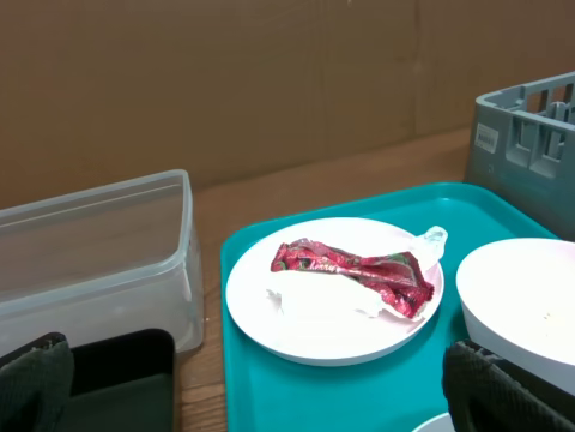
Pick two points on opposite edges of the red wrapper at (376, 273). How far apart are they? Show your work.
True size ≈ 12.4 cm
Endpoints: (290, 244), (433, 293)
Size in the image = √((433 − 290)² + (293 − 244)²) = 151 px
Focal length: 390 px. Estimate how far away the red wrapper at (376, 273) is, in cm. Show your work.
Depth = focal length × true size / size in the image = 390 × 12.4 / 151 = 32.0 cm
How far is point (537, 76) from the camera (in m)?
0.610
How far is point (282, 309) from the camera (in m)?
0.333
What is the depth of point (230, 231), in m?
0.488
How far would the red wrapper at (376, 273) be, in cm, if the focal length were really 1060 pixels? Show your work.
Depth = focal length × true size / size in the image = 1060 × 12.4 / 151 = 87.0 cm
